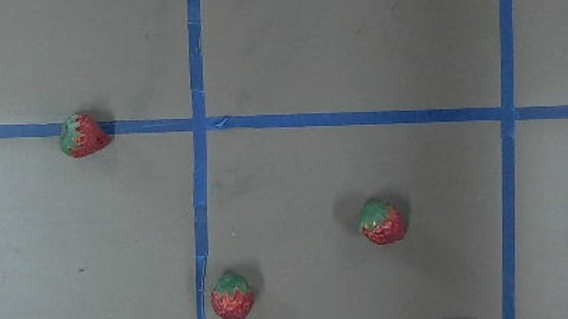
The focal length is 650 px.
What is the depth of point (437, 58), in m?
0.494
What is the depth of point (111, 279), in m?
0.499
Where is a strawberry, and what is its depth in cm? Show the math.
Position in the image: (232, 293)
Edges: (222, 318), (242, 277)
Size in pixels = sqrt((242 - 222)^2 + (318 - 277)^2) = 46 px
Actual size ≈ 3.2 cm
Depth = focal length * actual size / size in pixels = 650 * 3.2 / 46 = 45.2 cm
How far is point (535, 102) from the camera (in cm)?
49.7
